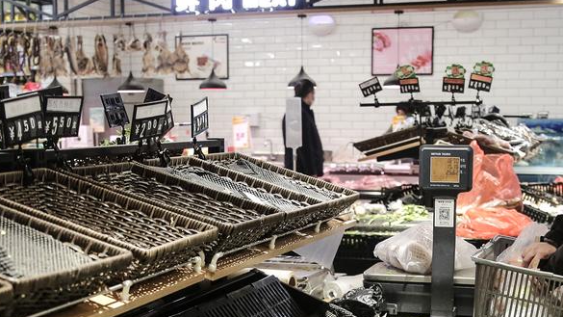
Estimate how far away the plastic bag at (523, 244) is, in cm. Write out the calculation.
Edge pixels: (543, 223), (506, 263)
Real size ≈ 20.5 cm
Size in pixels = √((543 − 506)² + (263 − 223)²) = 54 px
Focal length ≈ 860 px
Distance from the camera = focal length × real size / size in pixels = 860 × 20.5 / 54 = 326.5 cm
